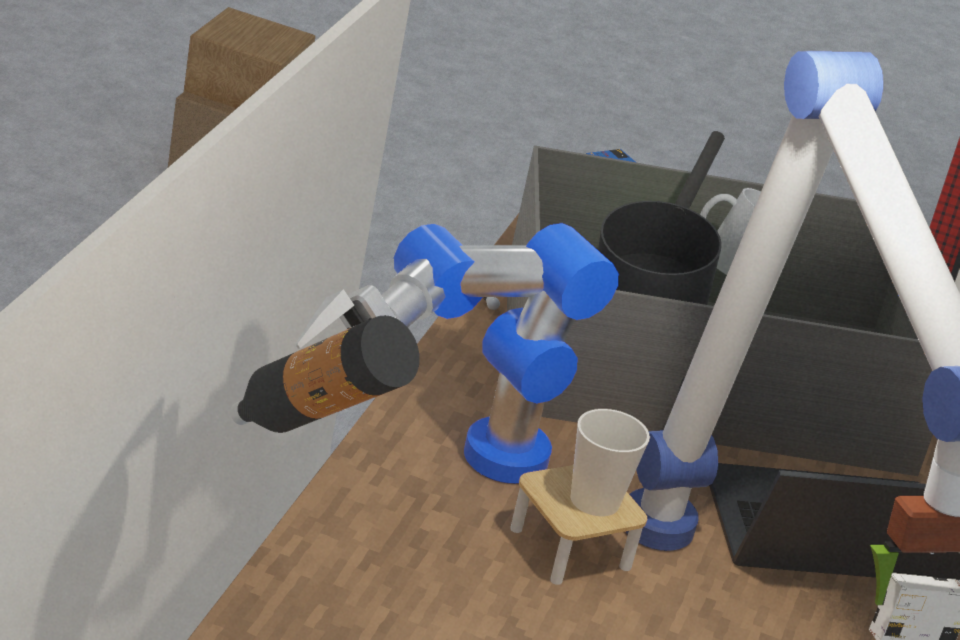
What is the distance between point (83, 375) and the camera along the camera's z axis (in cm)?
264.0

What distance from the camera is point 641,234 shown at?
3.10 m

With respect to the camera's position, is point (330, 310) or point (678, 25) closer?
point (330, 310)

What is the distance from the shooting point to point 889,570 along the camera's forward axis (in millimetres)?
2246

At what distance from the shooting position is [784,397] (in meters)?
3.02

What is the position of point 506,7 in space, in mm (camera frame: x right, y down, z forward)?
(80, -943, 6509)

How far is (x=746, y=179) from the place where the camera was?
5819mm

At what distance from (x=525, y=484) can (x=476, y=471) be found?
160 millimetres

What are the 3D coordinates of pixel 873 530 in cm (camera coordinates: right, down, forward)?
(50.7, 27.1, 277.8)

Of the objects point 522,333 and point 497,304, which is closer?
point 522,333

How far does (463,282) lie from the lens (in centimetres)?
280.9

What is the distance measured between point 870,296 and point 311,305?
89.4cm

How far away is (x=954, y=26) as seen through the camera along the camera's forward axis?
704.5cm

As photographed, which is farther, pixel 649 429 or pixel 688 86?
pixel 688 86

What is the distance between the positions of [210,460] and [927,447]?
1.06 meters

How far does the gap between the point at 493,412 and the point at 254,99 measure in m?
0.54

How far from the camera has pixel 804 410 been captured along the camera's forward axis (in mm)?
3034
